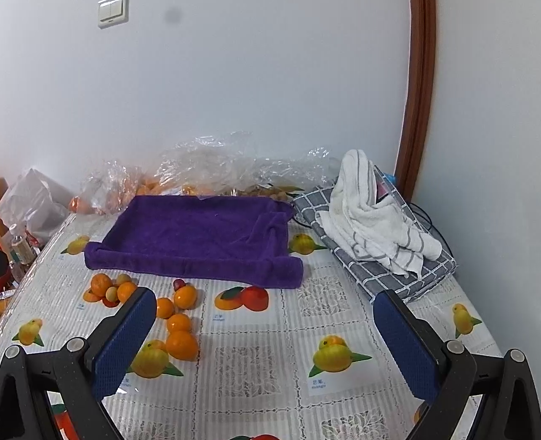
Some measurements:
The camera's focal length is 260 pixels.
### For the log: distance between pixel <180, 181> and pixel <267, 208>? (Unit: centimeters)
Pixel <180, 181> and pixel <267, 208> are 23.1 cm apart.

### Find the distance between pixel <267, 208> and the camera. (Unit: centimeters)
The estimated depth of pixel <267, 208> from the camera is 55.6 cm.

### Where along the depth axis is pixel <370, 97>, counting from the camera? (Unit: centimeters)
The photo places pixel <370, 97> at a depth of 60.2 cm.

